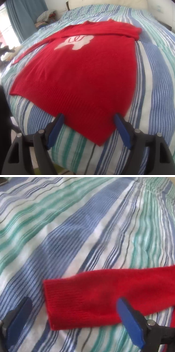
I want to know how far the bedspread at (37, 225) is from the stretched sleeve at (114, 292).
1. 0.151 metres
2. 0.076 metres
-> 1
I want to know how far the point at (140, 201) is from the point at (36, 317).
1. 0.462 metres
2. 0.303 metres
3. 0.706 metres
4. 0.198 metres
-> 1
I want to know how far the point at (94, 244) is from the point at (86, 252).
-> 0.020 metres
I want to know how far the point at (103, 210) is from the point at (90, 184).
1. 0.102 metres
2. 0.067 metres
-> 1
